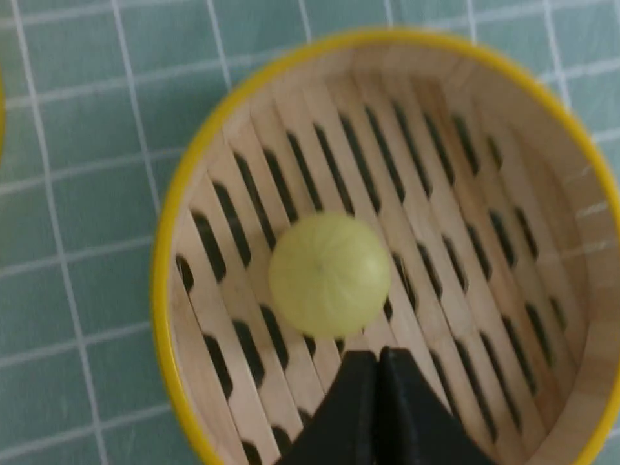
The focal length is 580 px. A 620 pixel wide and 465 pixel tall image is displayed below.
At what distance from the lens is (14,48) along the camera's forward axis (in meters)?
0.31

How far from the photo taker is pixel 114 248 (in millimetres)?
301

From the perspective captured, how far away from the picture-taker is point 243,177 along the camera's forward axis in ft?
0.93

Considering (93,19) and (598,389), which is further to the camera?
(93,19)

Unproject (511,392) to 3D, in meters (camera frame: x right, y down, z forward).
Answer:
(0.099, 0.079, 0.281)

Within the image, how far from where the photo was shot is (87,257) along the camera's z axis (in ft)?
0.98

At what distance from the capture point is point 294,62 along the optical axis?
0.26m

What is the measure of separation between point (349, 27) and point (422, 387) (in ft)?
0.83

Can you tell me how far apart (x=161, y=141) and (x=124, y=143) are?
0.02 metres

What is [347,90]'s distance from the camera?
29.0 centimetres

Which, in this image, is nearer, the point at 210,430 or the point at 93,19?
the point at 210,430

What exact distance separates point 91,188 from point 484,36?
0.22 metres

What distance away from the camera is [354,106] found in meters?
0.29

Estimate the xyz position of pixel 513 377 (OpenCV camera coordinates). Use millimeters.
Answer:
(100, 72, 281)

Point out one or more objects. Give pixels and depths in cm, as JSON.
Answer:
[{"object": "yellow bun", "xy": [328, 275], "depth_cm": 25.0}, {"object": "bamboo steamer", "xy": [593, 212], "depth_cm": 28.0}]

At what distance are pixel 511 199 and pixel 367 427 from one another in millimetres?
235

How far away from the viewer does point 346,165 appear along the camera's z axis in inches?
11.29
